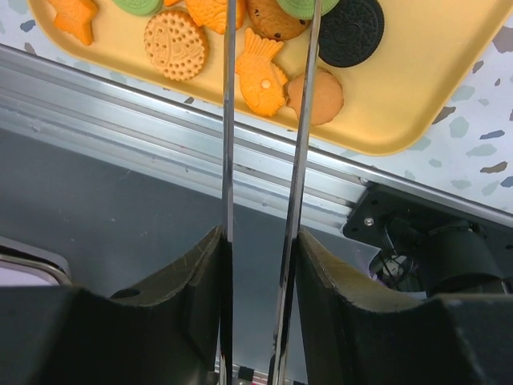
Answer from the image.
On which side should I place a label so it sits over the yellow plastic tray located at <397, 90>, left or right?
Right.

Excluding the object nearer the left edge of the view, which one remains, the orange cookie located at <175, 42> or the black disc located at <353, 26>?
The black disc.

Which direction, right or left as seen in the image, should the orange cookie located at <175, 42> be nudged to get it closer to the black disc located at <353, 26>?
Right.

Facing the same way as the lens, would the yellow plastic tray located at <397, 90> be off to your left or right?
Right.

